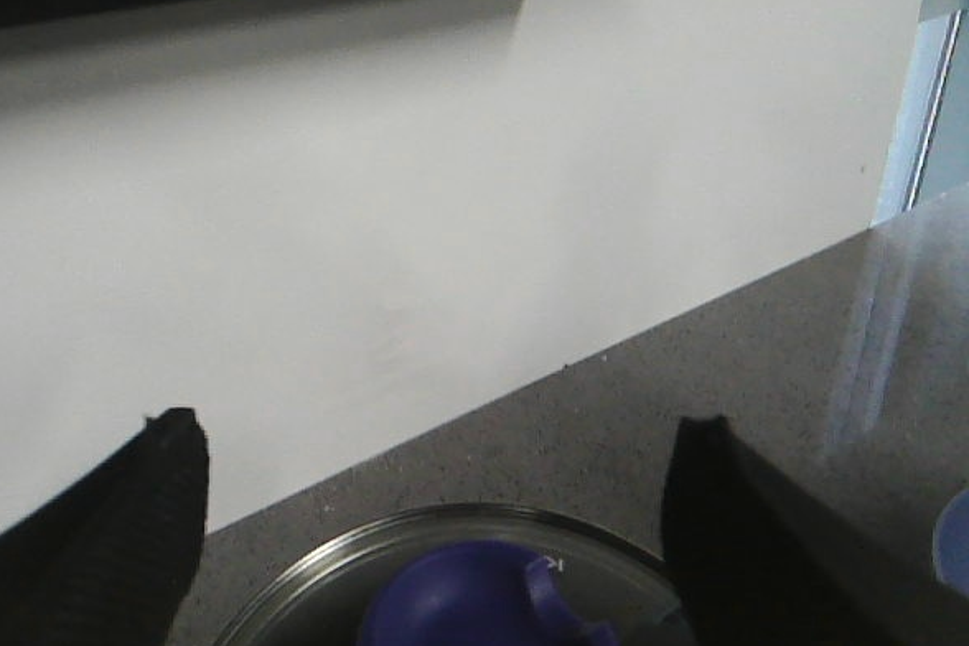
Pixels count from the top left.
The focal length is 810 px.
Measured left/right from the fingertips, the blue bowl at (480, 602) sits 1.0 cm right.
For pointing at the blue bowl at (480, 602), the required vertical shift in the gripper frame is down.
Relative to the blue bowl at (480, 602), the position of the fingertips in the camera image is higher.
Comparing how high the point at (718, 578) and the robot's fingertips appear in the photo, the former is lower.
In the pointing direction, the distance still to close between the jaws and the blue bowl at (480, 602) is 5.7 cm.
